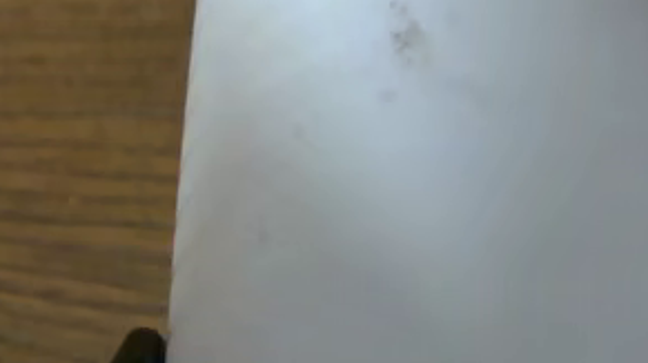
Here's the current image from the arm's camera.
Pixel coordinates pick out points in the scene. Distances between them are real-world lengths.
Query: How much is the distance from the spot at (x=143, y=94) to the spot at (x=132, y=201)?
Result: Approx. 2.3 centimeters
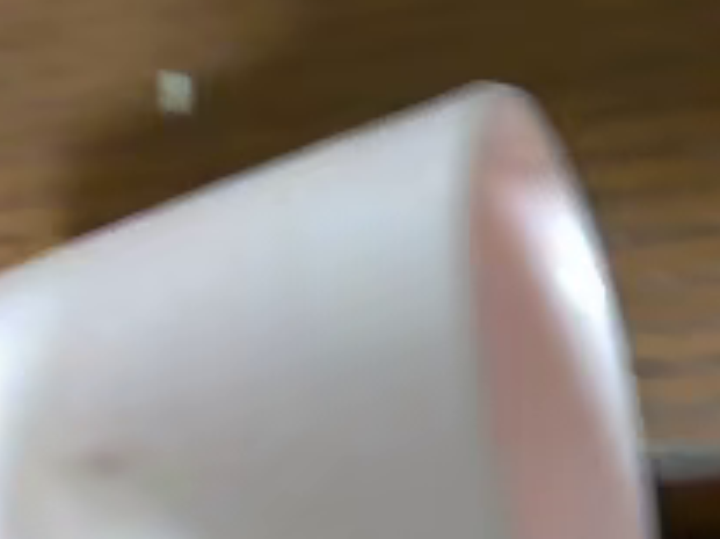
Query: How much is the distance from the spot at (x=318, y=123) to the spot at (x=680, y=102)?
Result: Approx. 5.5 centimeters
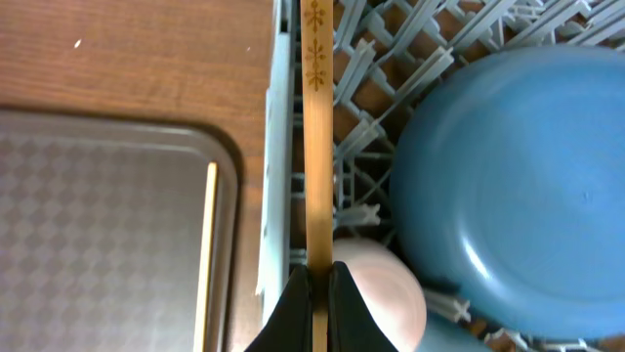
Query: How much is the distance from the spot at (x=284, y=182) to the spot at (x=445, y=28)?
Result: Approx. 24.5 centimeters
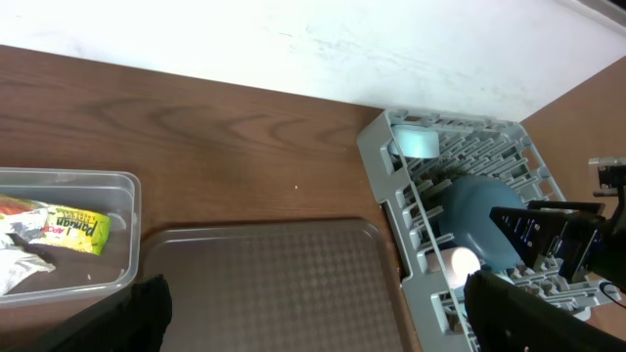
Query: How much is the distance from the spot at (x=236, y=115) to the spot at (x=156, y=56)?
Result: Approx. 16.5 centimeters
